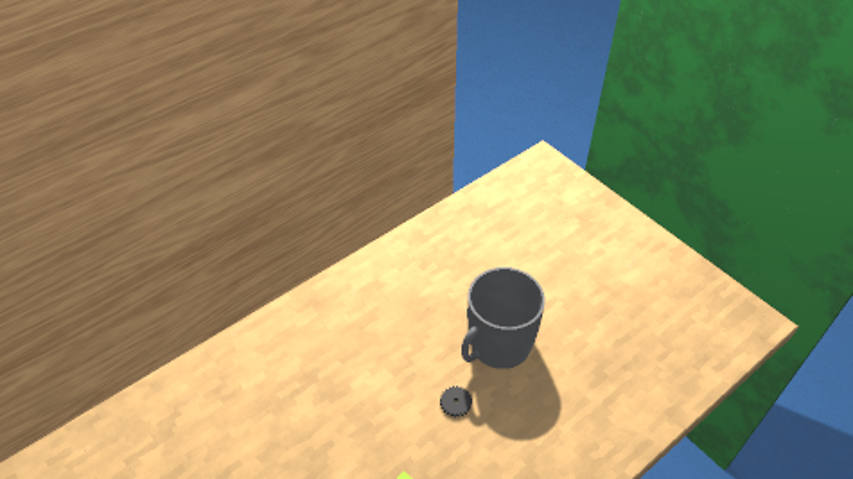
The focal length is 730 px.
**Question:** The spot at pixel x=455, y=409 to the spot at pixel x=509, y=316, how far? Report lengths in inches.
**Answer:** 6.4

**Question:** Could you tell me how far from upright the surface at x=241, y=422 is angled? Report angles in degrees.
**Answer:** 90

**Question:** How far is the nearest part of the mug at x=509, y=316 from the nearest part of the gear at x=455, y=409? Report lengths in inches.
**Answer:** 1.3

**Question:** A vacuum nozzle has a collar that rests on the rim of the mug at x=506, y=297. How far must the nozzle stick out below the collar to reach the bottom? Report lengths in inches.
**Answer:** 3.8

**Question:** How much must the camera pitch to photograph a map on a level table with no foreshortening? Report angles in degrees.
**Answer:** 41

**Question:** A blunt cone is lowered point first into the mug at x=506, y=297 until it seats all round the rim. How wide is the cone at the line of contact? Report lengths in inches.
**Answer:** 3.6

